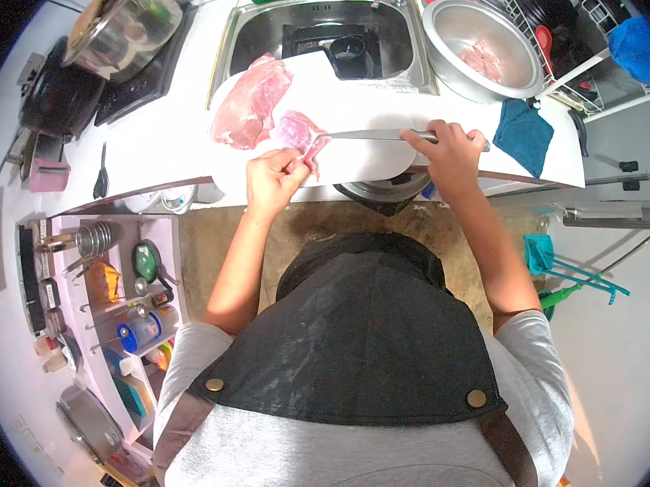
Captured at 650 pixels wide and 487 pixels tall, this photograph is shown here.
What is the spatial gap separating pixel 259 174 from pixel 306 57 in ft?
0.908

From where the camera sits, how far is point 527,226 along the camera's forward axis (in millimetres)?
1139

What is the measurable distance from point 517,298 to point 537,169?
0.282m

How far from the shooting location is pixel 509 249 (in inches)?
10.73

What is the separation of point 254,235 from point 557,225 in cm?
165.9

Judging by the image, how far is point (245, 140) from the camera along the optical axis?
1.239 ft

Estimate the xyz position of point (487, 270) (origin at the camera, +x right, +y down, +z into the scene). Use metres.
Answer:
(0.229, 0.039, 0.297)

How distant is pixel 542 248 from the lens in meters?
1.073

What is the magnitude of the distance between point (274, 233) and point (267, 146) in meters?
1.044

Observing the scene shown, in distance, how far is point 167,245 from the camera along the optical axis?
128.7 cm

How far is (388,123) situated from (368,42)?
0.307 metres

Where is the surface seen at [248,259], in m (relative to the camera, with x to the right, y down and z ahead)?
(-0.105, 0.021, 0.329)

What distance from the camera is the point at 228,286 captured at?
1.055ft

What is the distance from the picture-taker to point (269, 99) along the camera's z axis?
373mm

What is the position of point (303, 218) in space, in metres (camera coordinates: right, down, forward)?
(-0.116, -0.138, 1.354)

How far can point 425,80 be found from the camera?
0.371 meters

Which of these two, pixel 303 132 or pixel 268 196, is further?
pixel 303 132

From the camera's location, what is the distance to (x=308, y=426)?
0.424ft

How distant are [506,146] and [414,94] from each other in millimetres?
201
